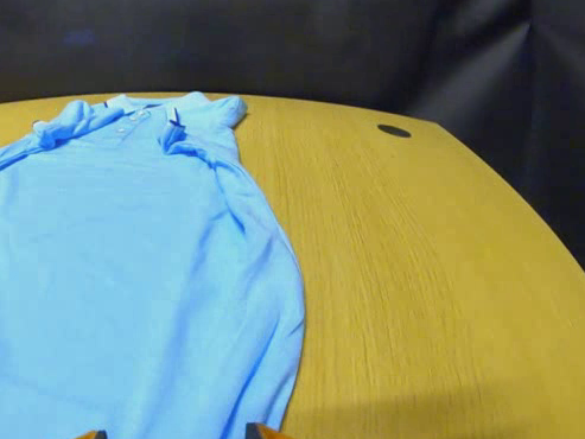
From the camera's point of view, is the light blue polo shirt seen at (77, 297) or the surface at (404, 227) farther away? The surface at (404, 227) is deeper.
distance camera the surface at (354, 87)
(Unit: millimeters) Roughly 702 millimetres from the viewpoint.
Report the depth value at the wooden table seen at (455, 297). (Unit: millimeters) Approximately 247 millimetres.
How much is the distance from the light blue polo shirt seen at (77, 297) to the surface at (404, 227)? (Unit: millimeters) Straight line: 259 millimetres.
